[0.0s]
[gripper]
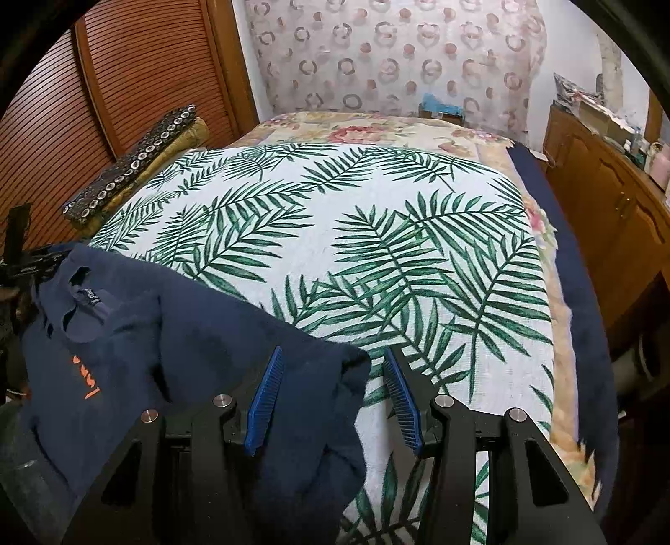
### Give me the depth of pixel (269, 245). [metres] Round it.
0.19 m

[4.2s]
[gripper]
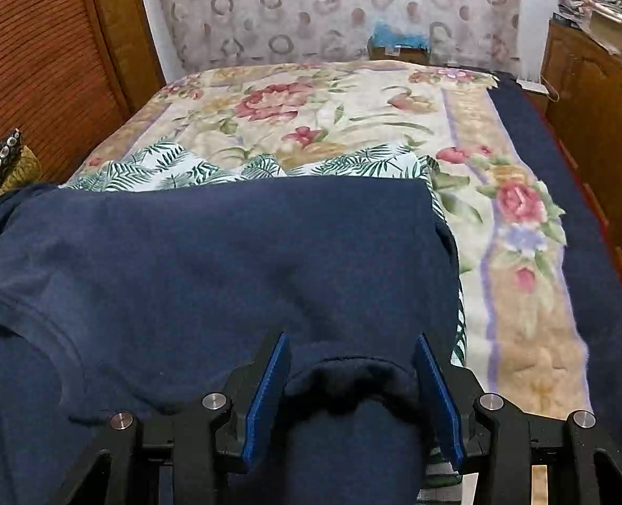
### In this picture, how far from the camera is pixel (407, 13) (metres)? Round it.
1.38 m

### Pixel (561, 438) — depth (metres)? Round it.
0.05 m

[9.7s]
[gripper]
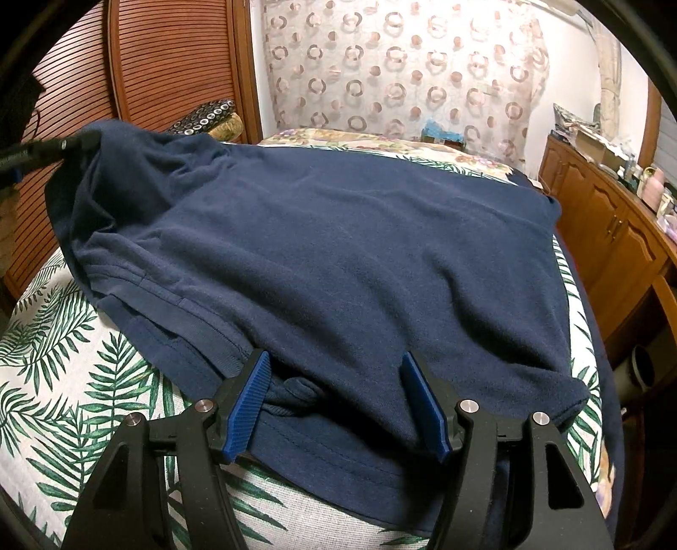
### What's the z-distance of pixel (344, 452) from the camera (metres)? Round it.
0.11 m

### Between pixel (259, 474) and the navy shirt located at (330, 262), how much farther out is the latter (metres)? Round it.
0.07 m

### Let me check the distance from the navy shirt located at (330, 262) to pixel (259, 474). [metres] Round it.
0.13 m

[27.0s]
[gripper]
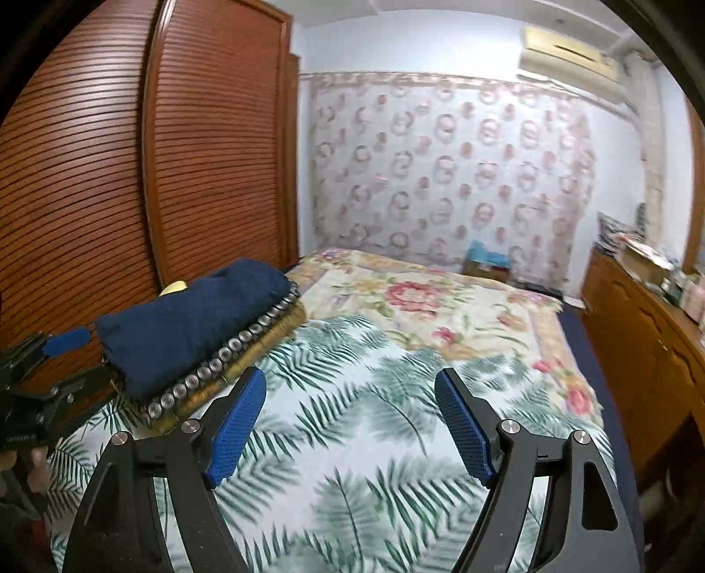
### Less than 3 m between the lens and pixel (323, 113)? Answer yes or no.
yes

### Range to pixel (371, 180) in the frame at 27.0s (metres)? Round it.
1.91 m

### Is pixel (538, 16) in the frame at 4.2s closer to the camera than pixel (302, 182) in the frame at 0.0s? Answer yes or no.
no

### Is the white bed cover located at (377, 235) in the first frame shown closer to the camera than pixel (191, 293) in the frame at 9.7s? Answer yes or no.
no

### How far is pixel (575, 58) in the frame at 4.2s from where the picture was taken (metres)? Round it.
1.02 m

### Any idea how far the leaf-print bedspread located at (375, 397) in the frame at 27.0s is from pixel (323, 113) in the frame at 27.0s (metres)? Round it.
2.23 m

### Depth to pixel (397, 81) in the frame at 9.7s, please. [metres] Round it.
1.47 m

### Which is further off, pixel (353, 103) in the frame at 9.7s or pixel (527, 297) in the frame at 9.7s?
pixel (353, 103) in the frame at 9.7s

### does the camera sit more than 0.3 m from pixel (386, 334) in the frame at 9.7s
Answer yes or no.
no

